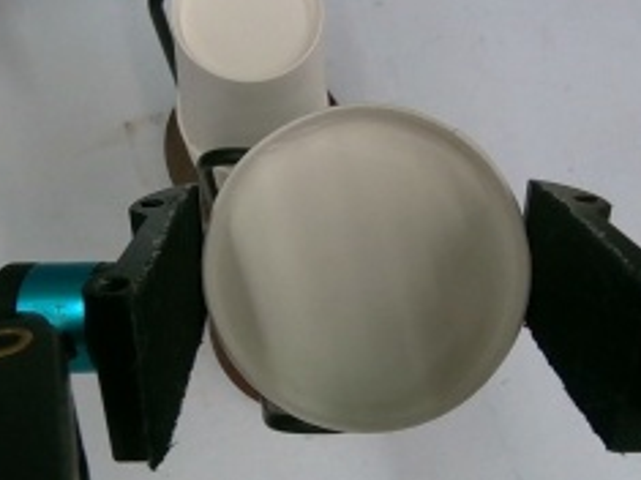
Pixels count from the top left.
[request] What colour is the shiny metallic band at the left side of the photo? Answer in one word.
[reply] Teal
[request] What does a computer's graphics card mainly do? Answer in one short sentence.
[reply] It produces the images that are shown on the screen.
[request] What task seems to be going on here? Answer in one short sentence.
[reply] A gripper seems to be picking up or placing a pale round object.
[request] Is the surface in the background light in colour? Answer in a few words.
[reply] Yes, it is pale.
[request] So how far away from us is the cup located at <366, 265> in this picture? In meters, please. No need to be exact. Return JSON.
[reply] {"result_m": 0.10}
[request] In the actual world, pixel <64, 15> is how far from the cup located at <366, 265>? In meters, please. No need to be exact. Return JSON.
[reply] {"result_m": 0.34}
